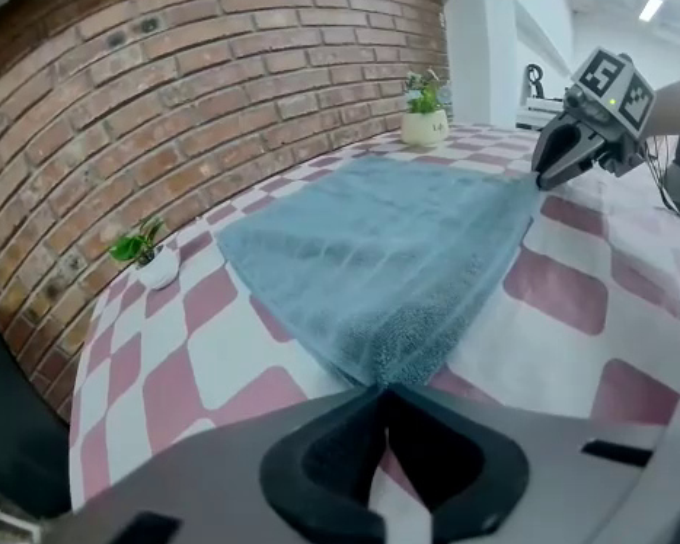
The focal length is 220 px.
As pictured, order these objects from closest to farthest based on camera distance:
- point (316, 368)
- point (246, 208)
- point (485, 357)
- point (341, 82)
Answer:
point (485, 357) → point (316, 368) → point (246, 208) → point (341, 82)

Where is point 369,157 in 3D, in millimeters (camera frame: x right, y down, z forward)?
(56, -244, 433)

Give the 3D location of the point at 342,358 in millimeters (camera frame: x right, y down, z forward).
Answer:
(1, 56, 138)

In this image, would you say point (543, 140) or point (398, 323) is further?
point (543, 140)

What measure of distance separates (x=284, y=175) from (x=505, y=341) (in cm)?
56.7

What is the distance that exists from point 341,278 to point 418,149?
1.428ft

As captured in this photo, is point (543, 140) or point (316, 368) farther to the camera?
point (543, 140)

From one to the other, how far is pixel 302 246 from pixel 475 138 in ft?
1.792

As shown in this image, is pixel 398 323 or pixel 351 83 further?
pixel 351 83

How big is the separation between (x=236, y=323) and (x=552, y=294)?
0.267 meters

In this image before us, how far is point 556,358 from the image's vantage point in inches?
3.51

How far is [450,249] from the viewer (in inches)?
6.80

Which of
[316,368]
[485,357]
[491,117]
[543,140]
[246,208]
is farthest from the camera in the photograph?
[491,117]

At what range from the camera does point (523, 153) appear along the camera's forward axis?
1.064ft

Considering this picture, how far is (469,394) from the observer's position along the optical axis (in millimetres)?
99

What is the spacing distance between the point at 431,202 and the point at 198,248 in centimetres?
36.8

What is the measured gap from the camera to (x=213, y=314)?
21.4 centimetres

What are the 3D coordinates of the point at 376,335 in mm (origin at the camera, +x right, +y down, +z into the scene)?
(23, 41, 136)

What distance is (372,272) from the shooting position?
17.6 centimetres

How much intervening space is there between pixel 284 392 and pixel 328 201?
24.8cm

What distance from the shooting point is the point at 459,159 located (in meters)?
0.352

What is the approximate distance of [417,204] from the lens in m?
0.244

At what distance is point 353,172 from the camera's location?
38.3cm
